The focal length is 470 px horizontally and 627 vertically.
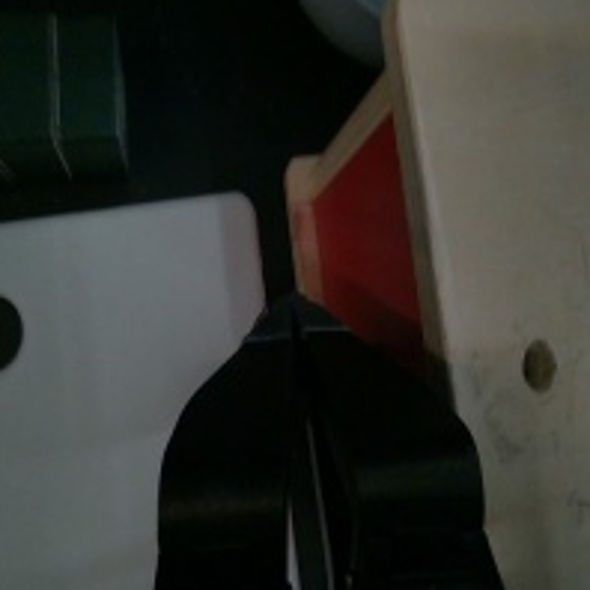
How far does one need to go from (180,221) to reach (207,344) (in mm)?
44

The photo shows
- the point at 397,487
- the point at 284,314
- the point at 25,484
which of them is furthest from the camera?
the point at 25,484

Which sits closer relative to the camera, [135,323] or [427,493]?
[427,493]

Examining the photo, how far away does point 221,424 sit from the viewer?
0.080m

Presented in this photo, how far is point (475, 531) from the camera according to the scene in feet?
0.241

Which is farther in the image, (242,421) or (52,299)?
(52,299)

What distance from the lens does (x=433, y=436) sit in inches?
2.99

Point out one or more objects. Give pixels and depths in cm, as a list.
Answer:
- white cutting board (67,454): 19.0 cm

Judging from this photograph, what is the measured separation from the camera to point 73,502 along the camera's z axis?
18.9 cm

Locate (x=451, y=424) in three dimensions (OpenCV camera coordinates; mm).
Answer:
(25, 16, 78)

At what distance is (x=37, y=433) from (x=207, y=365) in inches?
2.88

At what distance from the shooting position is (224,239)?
0.217m

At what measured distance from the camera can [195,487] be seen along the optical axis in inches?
2.79

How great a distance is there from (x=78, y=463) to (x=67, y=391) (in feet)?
0.075

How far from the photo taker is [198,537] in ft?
0.232

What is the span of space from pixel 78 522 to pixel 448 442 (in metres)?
0.169

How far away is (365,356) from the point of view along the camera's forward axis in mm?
102

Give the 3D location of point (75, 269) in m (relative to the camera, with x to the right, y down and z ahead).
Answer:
(-0.096, -0.008, 0.198)
